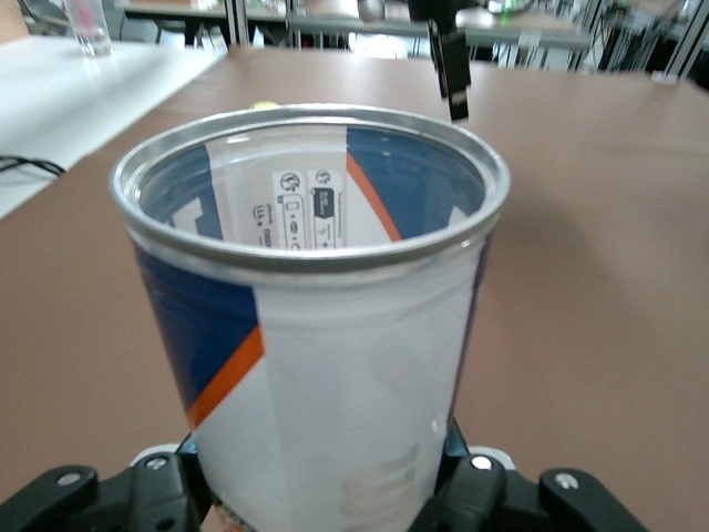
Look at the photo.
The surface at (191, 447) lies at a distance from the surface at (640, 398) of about 32 centimeters.
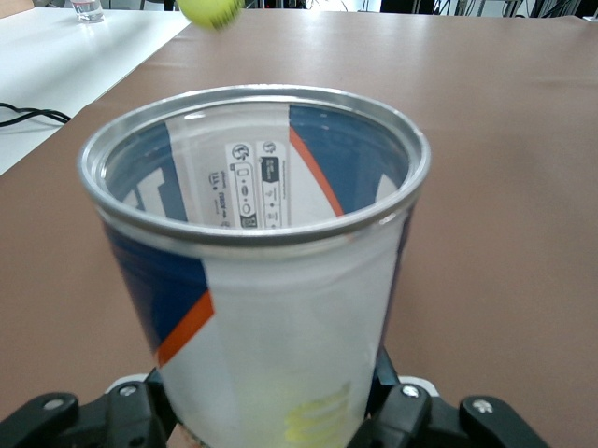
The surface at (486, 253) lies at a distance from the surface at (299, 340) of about 31 centimeters.
